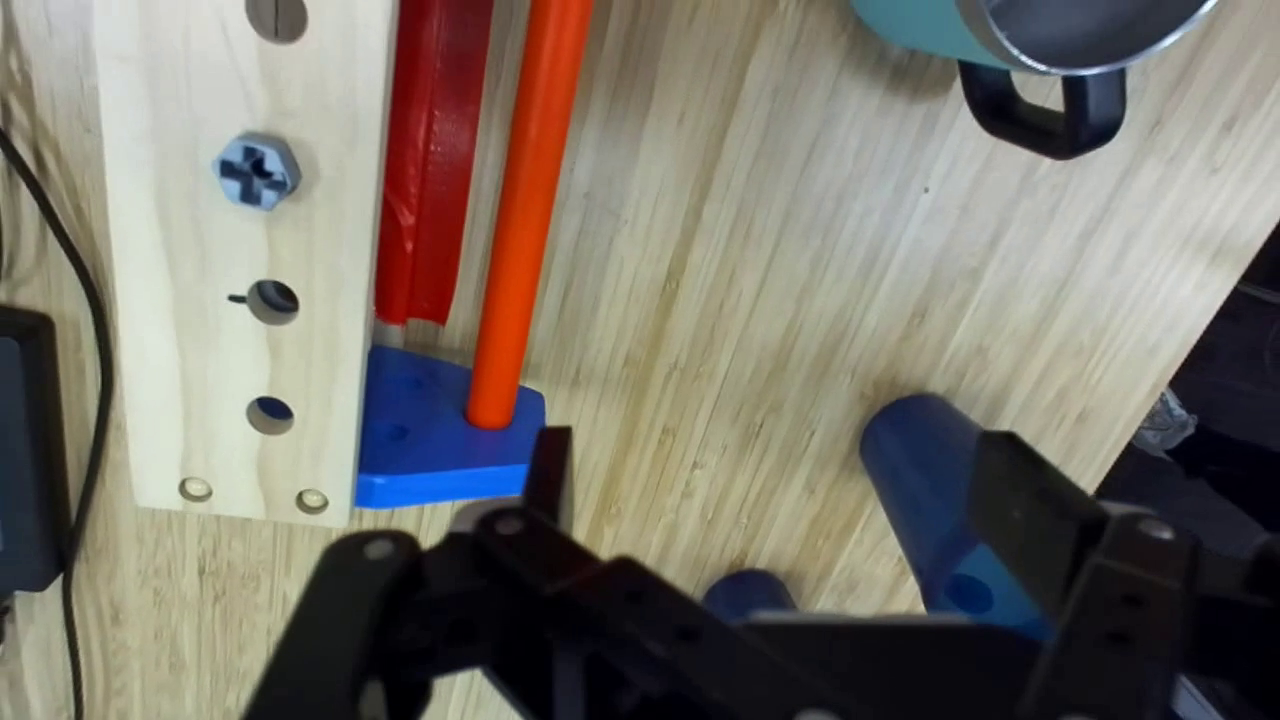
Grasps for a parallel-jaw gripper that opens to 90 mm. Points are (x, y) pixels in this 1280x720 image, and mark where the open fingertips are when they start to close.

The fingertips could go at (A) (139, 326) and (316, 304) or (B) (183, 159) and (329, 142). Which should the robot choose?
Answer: B

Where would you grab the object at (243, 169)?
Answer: [[201, 102], [317, 226]]

